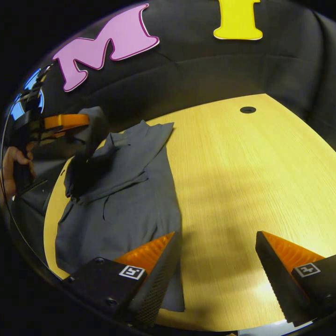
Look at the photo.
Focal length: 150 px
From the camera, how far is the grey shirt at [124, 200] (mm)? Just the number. 338
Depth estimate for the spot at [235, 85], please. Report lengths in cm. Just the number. 43.1
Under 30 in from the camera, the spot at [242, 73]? yes
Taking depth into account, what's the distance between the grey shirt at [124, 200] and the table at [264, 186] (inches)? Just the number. 11.8
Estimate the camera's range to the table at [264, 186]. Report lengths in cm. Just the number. 21.3
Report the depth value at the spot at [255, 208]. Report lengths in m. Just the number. 0.197
